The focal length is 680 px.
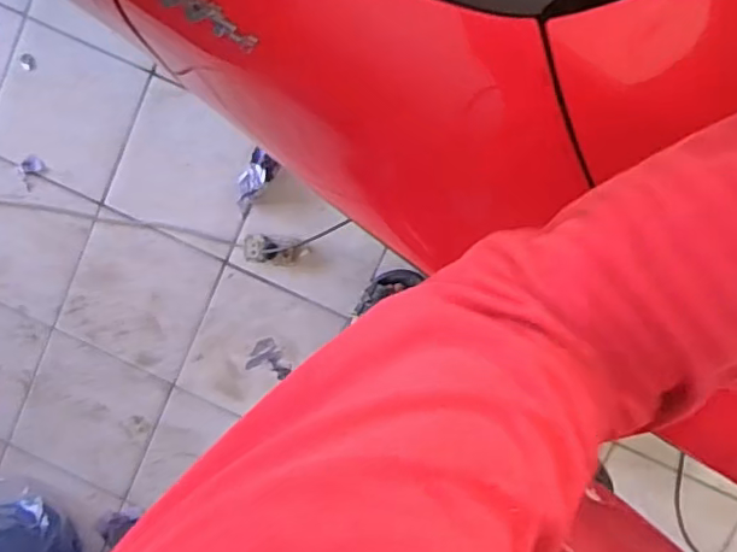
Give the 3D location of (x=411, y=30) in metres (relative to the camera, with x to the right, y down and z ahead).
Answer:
(0.039, -0.223, 0.619)

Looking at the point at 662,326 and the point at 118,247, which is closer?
the point at 662,326

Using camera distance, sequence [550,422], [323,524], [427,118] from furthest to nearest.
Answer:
[427,118] → [550,422] → [323,524]

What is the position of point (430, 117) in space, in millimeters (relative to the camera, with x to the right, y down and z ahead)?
(58, -152, 654)

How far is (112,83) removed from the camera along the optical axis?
1408 millimetres

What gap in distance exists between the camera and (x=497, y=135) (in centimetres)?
65.3

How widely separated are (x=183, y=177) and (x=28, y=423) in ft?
2.15

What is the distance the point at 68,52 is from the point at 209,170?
0.39 metres

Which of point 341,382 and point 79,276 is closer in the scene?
point 341,382

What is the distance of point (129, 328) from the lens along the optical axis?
1454mm

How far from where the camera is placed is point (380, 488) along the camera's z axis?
0.21 m

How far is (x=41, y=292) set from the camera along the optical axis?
1.42m

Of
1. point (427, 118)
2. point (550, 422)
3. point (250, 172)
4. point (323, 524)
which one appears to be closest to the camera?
point (323, 524)

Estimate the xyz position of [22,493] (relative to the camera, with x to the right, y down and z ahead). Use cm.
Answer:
(-74.9, 47.1, 141.9)

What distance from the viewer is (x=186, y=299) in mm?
1452

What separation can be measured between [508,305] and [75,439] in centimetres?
141.3

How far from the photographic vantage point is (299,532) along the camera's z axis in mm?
186

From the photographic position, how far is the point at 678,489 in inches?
55.76

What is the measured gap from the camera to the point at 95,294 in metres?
1.43

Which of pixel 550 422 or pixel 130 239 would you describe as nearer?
pixel 550 422

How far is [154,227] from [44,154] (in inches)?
10.96

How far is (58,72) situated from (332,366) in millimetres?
1373

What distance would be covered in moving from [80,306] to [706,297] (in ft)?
4.52
